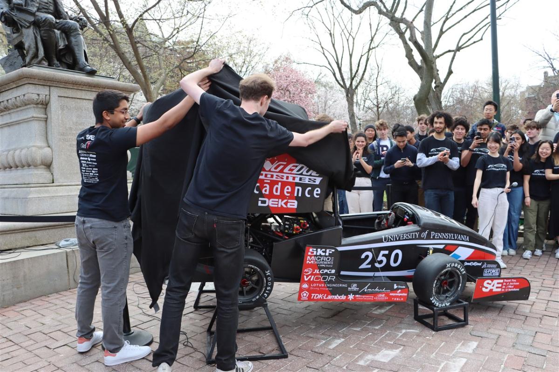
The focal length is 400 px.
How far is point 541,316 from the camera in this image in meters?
4.16

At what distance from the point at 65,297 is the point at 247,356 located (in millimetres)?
2853

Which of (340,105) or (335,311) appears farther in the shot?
(340,105)

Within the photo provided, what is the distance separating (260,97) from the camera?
2885mm

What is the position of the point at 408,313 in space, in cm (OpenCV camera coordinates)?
(137, 136, 429)

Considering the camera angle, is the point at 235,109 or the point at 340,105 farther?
the point at 340,105

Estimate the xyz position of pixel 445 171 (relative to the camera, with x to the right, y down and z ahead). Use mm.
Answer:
(2622, -224, 6363)

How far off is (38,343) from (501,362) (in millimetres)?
3982

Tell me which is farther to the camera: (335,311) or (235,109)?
(335,311)

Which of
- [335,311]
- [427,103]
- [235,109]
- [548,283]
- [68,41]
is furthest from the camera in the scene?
[427,103]

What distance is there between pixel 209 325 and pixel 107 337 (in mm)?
876

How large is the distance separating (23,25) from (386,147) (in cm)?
641

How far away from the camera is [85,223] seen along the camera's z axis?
10.3ft

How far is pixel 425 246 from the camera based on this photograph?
421 cm

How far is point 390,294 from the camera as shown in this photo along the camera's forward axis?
3895mm

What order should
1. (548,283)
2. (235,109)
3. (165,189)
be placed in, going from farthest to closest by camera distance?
1. (548,283)
2. (165,189)
3. (235,109)

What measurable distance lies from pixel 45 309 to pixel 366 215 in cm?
384

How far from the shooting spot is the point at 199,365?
10.6 ft

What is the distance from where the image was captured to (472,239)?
14.5ft

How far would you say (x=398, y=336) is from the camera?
3.71 m

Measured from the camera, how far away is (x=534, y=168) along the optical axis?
279 inches

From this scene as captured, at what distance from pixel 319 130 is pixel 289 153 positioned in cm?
33

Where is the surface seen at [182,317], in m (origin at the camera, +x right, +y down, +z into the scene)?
(-1.03, 1.40, 4.29)
